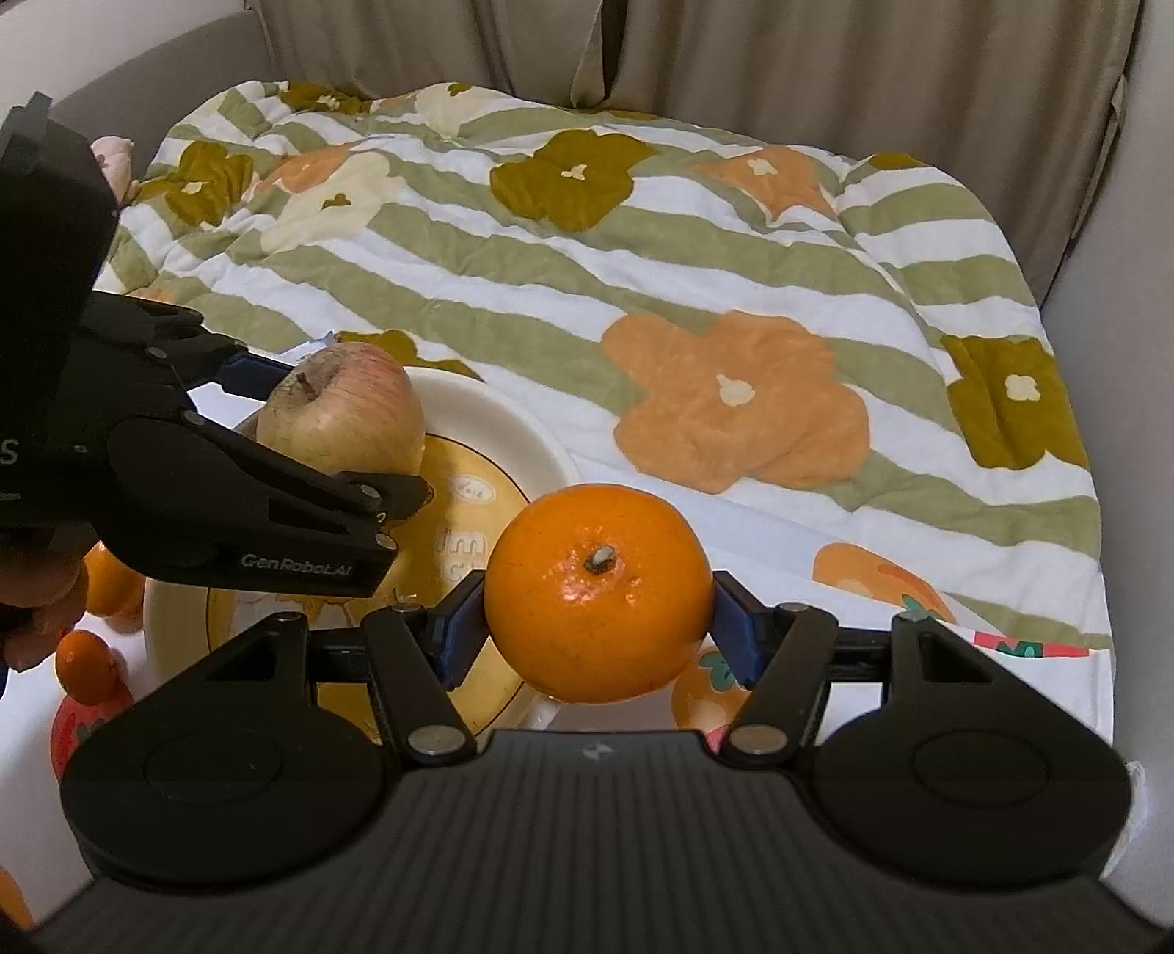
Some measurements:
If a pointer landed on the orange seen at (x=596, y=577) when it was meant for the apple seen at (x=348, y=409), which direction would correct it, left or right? left
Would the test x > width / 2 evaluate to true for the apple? no
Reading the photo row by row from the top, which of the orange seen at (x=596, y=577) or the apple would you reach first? the apple
